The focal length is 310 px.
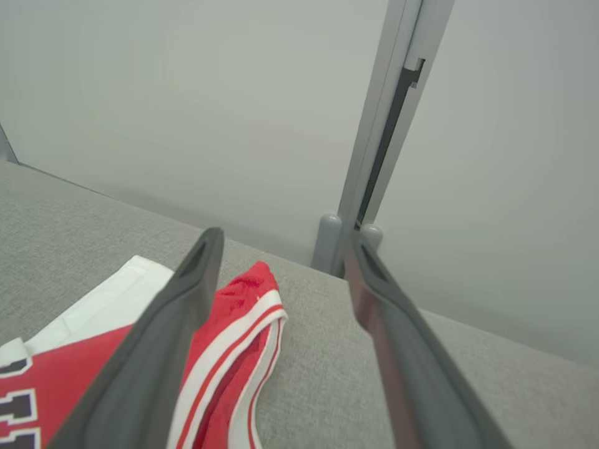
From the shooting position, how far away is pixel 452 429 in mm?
54

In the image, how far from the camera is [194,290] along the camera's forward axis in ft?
0.26

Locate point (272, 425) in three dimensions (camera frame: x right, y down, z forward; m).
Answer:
(-0.016, 0.118, 0.178)

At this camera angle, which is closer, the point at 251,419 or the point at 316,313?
the point at 251,419

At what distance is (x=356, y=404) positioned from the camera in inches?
7.81

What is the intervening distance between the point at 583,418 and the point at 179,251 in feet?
1.16

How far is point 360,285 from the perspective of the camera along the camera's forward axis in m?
0.08

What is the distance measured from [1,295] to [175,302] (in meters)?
0.24

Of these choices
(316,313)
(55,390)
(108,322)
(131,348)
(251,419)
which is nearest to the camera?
(131,348)

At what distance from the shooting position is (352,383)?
0.21m

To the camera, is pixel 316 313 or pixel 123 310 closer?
pixel 123 310

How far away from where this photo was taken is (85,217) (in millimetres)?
306

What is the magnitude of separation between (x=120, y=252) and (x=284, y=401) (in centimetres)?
19.7

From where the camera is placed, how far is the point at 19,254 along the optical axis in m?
0.25

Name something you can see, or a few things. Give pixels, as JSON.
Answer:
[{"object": "grey post", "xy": [378, 123]}]

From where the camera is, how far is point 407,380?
6.3 cm

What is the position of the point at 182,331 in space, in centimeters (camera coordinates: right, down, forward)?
(-2.8, 2.5, 7.2)

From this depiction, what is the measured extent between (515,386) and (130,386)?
0.28 meters
